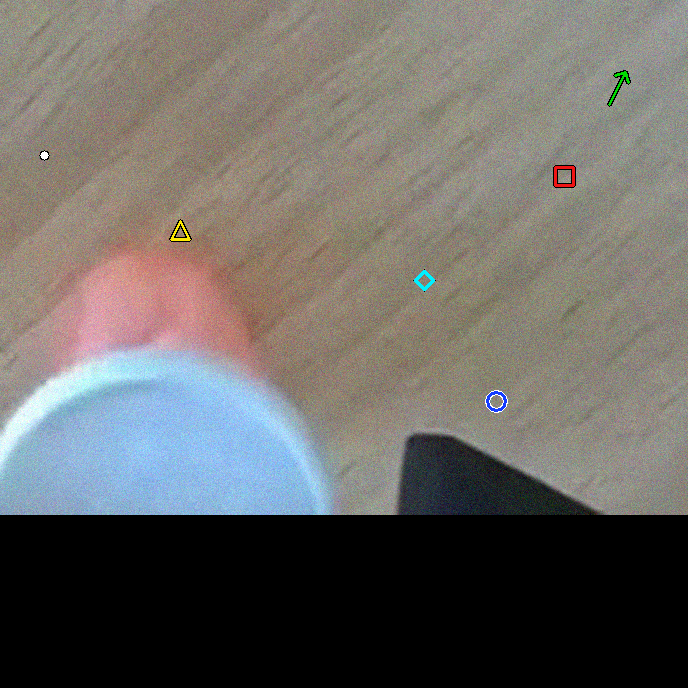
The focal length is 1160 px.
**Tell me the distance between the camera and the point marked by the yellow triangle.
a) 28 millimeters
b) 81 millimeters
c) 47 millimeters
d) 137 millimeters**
d

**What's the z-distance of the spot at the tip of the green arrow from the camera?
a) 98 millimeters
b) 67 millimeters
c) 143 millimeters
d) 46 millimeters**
c

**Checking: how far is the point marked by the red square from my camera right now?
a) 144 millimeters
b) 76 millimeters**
a

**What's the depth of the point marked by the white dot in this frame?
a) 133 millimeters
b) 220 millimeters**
a

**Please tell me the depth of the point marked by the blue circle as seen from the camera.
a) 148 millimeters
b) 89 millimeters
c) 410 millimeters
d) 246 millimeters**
a

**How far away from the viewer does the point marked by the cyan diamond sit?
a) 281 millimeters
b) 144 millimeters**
b

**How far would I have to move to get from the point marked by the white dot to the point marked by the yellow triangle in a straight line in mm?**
18 millimeters

